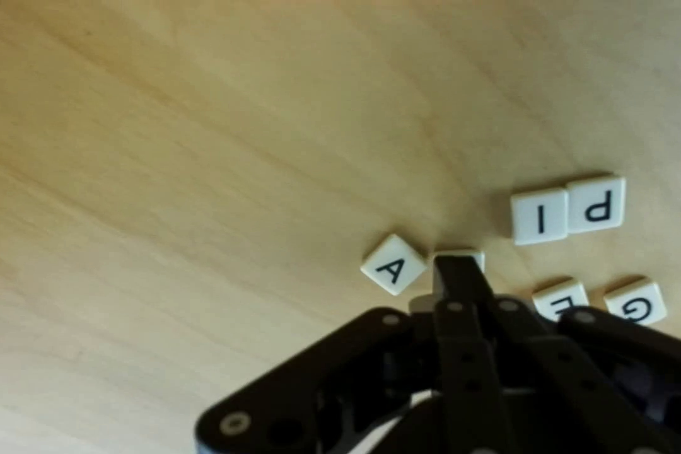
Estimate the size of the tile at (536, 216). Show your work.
Real size ~ 1.9 cm
Opposite edges: (512, 220), (567, 212)
Size in pixels = sqrt((567 - 512)**2 + (220 - 212)**2) = 56 px
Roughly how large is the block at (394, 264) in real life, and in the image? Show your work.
Real size ~ 1.9 cm
Opposite edges: (377, 282), (411, 247)
Size in pixels = sqrt((411 - 377)**2 + (282 - 247)**2) = 49 px
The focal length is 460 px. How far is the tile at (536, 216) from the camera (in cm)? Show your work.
Depth = focal length * real size / size in pixels = 460 * 1.9 / 56 = 15.6 cm
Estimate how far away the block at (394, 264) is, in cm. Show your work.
Depth = focal length * real size / size in pixels = 460 * 1.9 / 49 = 17.8 cm
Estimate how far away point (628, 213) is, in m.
0.163
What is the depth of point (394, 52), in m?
0.141
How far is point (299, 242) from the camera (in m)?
0.172
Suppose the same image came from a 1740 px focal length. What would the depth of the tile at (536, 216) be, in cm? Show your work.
Depth = focal length * real size / size in pixels = 1740 * 1.9 / 56 = 59.0 cm
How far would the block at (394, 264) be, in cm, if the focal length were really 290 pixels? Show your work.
Depth = focal length * real size / size in pixels = 290 * 1.9 / 49 = 11.2 cm
